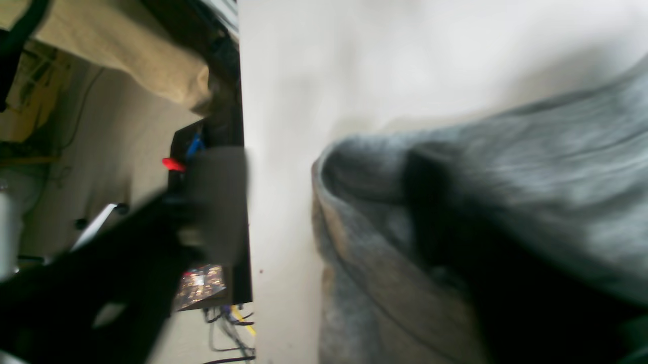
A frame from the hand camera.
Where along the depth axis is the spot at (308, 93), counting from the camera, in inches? approx. 7 inches
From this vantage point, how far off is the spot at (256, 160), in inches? approx. 8 inches
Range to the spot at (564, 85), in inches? approx. 5 inches
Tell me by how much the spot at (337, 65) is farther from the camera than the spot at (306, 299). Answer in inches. approx. 1 inch
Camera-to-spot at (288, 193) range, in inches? approx. 7 inches
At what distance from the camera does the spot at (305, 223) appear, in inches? approx. 7 inches
